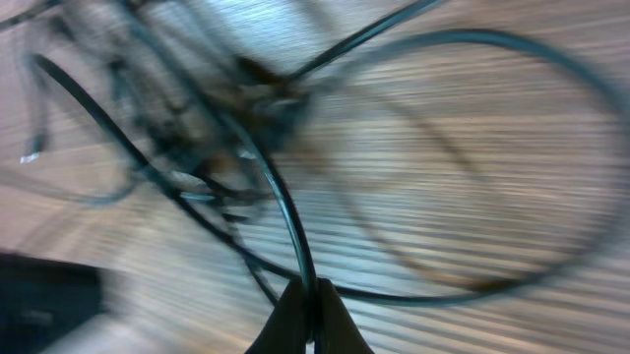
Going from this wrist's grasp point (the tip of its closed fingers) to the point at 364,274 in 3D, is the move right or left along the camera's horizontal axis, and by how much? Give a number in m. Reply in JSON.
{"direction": "right", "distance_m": 0.025}

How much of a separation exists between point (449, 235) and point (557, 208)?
36 mm

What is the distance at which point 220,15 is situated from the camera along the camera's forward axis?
0.142 meters

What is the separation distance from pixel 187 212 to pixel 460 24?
172mm

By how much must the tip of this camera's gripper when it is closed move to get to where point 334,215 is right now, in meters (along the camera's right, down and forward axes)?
(0.010, -0.017, 0.051)

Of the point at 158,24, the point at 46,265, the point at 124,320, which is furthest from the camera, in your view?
the point at 124,320

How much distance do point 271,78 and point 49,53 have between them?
18.2 cm

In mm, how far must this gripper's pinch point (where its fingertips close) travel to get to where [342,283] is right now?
66

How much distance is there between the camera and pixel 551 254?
0.109 m

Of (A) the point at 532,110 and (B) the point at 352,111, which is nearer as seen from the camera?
(A) the point at 532,110

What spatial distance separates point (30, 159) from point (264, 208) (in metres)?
0.256

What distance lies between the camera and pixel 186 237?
205mm

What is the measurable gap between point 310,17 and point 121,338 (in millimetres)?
341

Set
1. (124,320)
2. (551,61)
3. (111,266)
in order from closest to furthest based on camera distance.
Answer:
(551,61) → (111,266) → (124,320)

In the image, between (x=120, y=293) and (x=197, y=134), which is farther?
(x=120, y=293)

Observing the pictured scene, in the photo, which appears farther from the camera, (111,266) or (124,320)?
(124,320)

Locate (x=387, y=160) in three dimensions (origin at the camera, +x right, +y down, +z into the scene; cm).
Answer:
(3.0, -0.6, 12.6)

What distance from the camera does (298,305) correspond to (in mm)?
74

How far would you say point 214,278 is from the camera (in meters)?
0.204

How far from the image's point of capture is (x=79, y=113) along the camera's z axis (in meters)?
0.221

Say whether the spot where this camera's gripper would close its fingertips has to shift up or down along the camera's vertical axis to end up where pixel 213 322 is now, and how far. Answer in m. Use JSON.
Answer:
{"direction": "down", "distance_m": 0.066}

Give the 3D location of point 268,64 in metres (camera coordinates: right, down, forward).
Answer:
(-0.019, -0.049, 0.138)

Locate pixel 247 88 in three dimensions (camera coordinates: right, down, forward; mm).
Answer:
(-30, -40, 147)

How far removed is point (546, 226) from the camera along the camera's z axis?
107 mm

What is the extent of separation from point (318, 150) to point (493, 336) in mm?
104

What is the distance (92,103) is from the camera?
0.688 feet

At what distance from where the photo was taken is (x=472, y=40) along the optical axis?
10.1 centimetres
